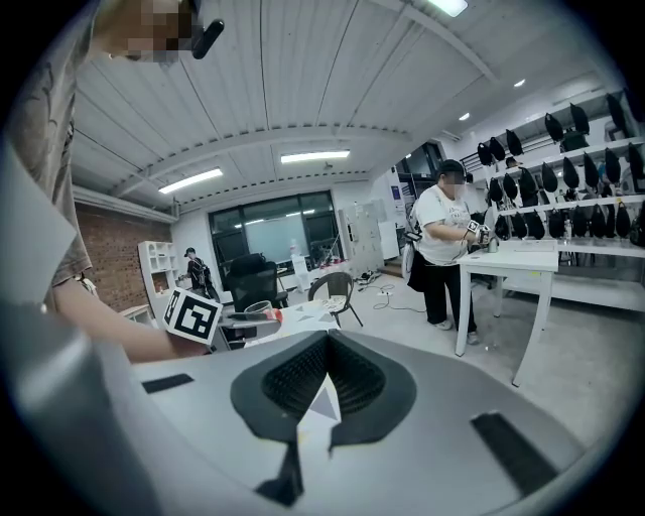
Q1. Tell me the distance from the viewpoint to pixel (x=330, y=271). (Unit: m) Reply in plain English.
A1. The distance between the lens and pixel (x=330, y=271) is 3.88 metres.

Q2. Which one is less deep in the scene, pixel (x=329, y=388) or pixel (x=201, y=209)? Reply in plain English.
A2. Of pixel (x=329, y=388) and pixel (x=201, y=209), the shallower in depth is pixel (x=329, y=388).

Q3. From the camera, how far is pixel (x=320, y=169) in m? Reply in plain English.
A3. The distance from the camera to pixel (x=320, y=169) is 3.61 metres.

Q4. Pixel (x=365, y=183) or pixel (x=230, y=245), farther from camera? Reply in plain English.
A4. For pixel (x=365, y=183) versus pixel (x=230, y=245), the deeper object is pixel (x=365, y=183).

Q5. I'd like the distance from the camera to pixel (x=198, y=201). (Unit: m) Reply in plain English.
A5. The camera sees pixel (x=198, y=201) at a depth of 3.16 metres.

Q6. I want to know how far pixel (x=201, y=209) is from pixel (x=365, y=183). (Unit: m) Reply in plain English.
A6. Measured point to point, pixel (x=201, y=209) and pixel (x=365, y=183) are 4.71 metres apart.

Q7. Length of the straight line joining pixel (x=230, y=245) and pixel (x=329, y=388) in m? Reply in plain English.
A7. Going straight from pixel (x=230, y=245) to pixel (x=329, y=388) covers 4.33 metres.

